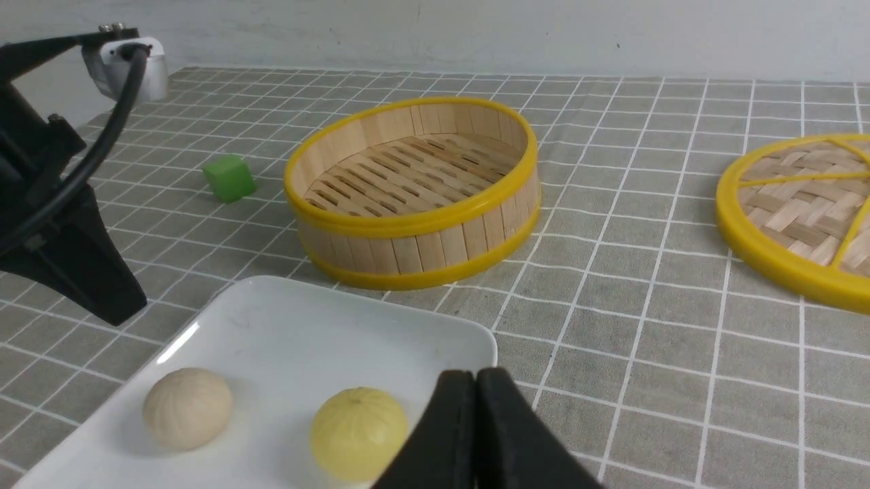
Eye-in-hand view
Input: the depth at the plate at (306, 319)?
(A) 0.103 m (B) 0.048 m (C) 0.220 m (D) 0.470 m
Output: (D)
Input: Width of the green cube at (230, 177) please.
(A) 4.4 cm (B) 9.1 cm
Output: (A)
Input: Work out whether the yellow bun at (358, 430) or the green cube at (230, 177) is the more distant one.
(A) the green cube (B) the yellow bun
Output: (A)
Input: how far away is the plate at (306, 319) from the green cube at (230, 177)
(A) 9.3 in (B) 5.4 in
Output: (A)
